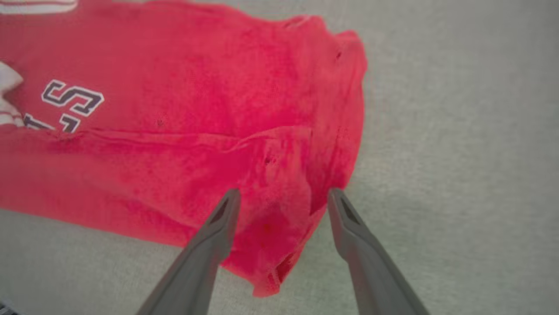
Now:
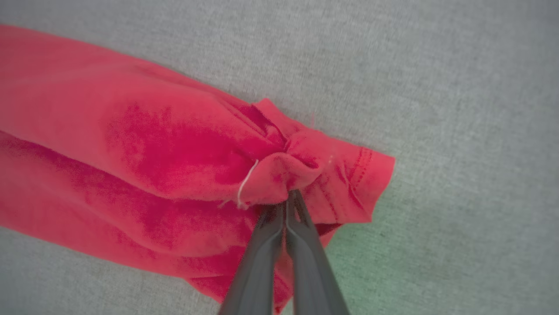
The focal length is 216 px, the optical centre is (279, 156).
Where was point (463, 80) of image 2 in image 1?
[415, 85]
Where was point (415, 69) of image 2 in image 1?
[378, 80]
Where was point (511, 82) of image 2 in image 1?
[452, 84]
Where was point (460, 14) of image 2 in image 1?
[410, 37]
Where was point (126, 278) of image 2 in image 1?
[165, 253]
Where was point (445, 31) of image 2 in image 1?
[400, 51]
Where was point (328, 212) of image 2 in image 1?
[321, 184]
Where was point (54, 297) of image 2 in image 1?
[99, 279]
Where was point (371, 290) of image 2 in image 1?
hidden
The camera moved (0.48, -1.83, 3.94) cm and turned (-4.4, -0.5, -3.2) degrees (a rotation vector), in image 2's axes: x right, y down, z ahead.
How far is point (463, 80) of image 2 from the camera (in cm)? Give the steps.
Same point in image 1: (415, 85)
Lens distortion: small
With the camera's turn undone = (415, 85) rotated by (4.4, 0.5, 3.2) degrees = (426, 74)
Disparity in x = 426 - 463 = -37 px
Pixels from centre = 426 - 279 = 147 px
Depth = (focal length * move right - pixels from centre * move ahead) / disparity = (216 * 0.48 - 147 * 3.94) / (-37) = (103.68 - 579.18) / (-37) = -475.5 / (-37) = 12.9 cm
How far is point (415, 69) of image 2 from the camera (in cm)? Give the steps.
Same point in image 1: (378, 80)
Lens distortion: small
With the camera's turn undone = (378, 80) rotated by (4.4, 0.5, 3.2) degrees = (388, 66)
Disparity in x = 388 - 415 = -27 px
Pixels from centre = 388 - 279 = 109 px
Depth = (focal length * move right - pixels from centre * move ahead) / disparity = (216 * 0.48 - 109 * 3.94) / (-27) = (103.68 - 429.46) / (-27) = -325.78 / (-27) = 12.1 cm
